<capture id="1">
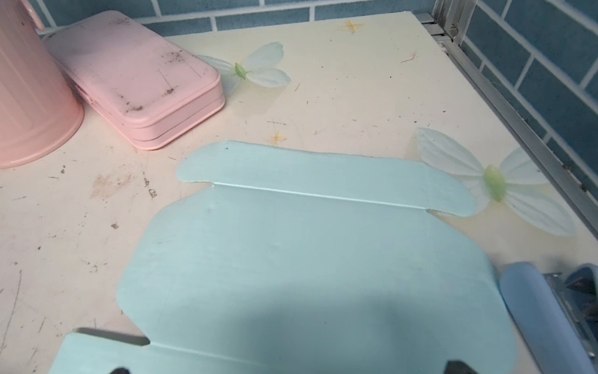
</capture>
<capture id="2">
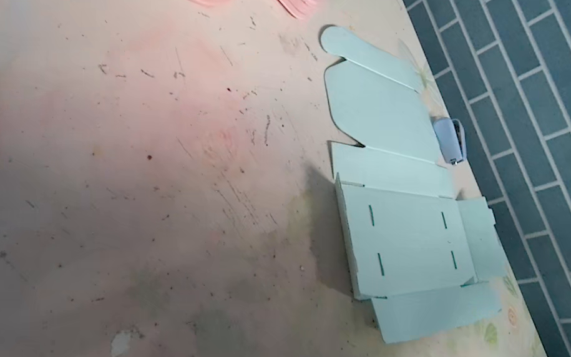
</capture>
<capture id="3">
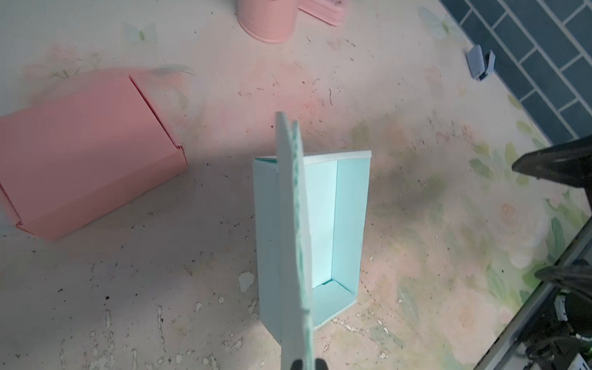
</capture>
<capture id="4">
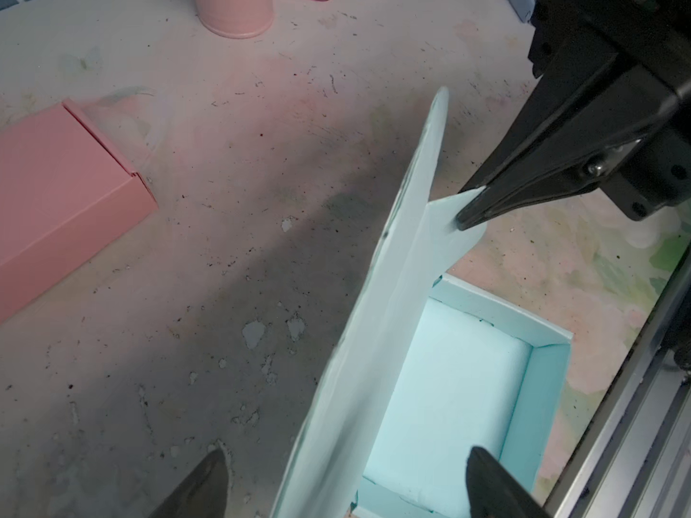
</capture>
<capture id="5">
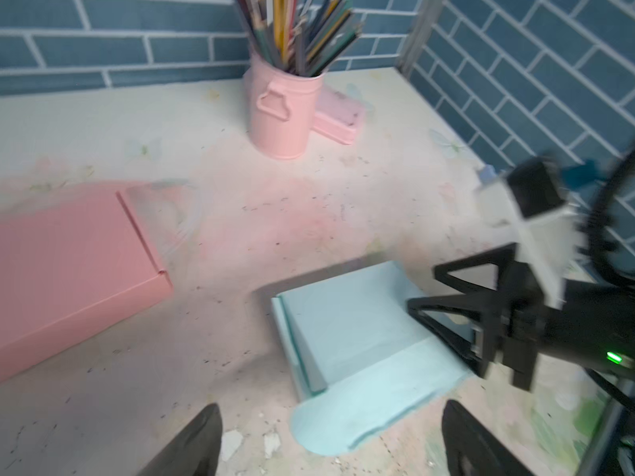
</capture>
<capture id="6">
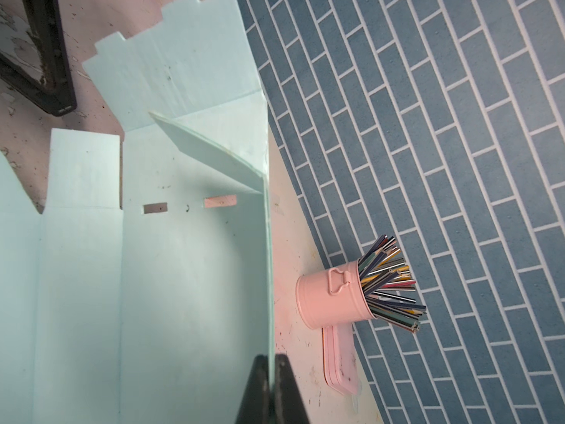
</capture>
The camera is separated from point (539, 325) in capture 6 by 0.504 meters.
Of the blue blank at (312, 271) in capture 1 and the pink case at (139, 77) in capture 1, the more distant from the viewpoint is the pink case.
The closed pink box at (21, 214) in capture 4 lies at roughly 0.240 meters from the camera.
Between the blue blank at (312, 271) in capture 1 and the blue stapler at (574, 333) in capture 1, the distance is 0.121 meters.
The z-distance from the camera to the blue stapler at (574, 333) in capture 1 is 0.142 meters.
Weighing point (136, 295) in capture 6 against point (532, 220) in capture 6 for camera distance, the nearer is point (136, 295) in capture 6.
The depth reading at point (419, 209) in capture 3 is 0.383 meters.
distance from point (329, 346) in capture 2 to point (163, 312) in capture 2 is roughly 0.142 meters
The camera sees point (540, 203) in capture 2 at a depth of 0.645 meters.
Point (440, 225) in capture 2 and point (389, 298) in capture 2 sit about 0.152 meters from each other.
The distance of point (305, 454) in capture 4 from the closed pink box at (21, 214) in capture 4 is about 0.291 meters.
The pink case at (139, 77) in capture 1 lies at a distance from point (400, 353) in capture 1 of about 0.265 meters.
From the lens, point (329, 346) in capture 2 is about 0.346 meters away.
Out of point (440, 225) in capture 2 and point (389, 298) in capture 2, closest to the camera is point (389, 298) in capture 2.
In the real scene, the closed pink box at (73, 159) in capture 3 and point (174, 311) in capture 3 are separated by 0.169 meters, point to point.
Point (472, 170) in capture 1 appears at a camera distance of 0.237 meters.
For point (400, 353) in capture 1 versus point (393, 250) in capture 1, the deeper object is point (393, 250) in capture 1.
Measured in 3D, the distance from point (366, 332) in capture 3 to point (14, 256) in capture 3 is 0.374 meters.
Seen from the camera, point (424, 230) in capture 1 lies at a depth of 0.200 meters.
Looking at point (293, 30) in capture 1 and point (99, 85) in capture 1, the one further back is point (293, 30) in capture 1.
